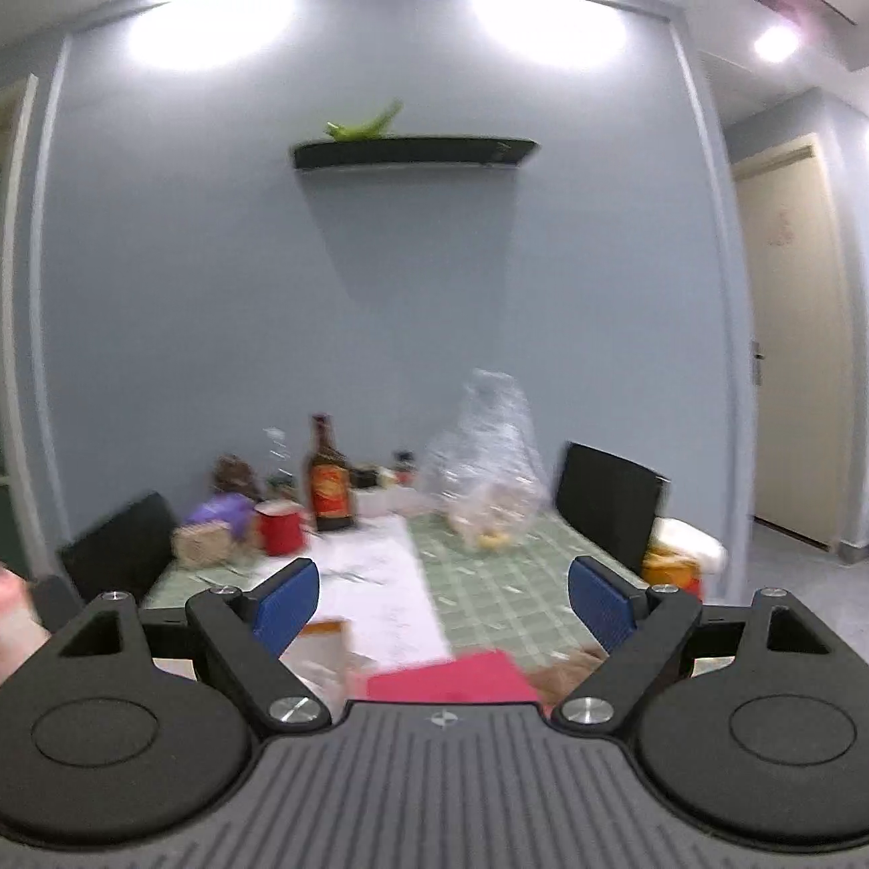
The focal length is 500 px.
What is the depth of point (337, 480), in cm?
103.3
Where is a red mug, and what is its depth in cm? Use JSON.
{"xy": [279, 517], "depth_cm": 90.2}
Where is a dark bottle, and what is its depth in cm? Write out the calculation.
Location: (327, 468)
Opposite edges: (323, 415), (332, 530)
Apparent span = sqrt((332 - 323)^2 + (530 - 415)^2) = 115 px
Physical span ≈ 24.6 cm
Distance = focal length * physical span / apparent span = 500 * 24.6 / 115 = 107.0 cm
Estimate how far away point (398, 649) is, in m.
0.587
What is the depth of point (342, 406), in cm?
118.7
